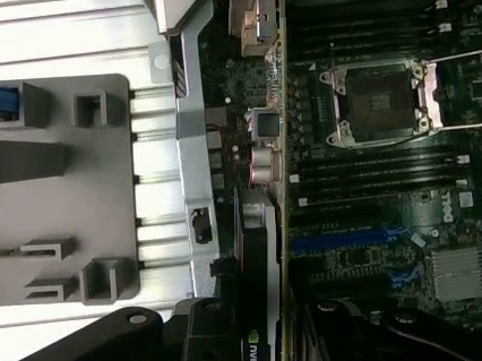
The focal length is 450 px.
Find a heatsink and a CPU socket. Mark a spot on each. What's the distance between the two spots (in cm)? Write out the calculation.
Heatsink: at (455, 271), depth ≈ 38.8 cm
CPU socket: at (375, 102), depth ≈ 39.5 cm
Offset across the image ≈ 16.4 cm
Depth offset = 39.5 - 38.8 = 0.7 cm
Distance = √(offset across the image² + depth offset²) = √(16.4² + 0.7²) = 16.4 cm
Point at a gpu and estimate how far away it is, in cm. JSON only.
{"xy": [259, 237], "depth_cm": 14.1}
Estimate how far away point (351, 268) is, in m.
0.395
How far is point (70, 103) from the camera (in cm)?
41.1
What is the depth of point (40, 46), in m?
0.418
